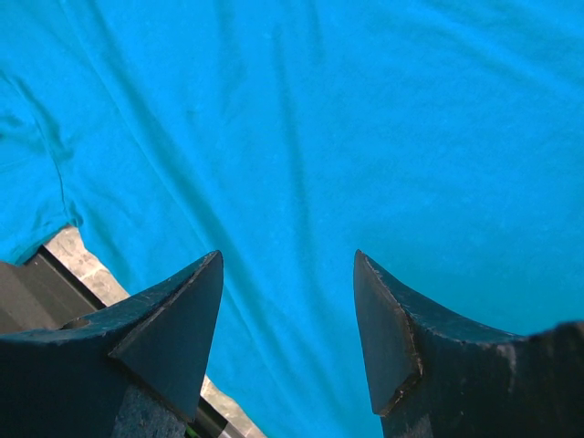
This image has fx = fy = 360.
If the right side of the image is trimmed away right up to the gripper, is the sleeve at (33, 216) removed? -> No.
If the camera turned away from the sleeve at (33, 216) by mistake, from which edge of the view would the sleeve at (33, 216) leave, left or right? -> Left.
